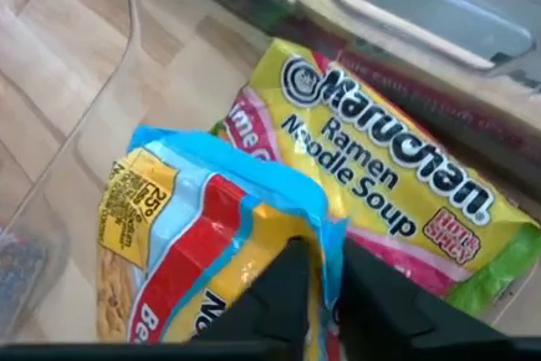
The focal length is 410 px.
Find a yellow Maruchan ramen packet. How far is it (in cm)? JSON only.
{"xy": [392, 182], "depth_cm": 14.6}
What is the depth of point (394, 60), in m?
0.174
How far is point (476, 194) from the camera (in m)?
0.135
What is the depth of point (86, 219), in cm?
25.7
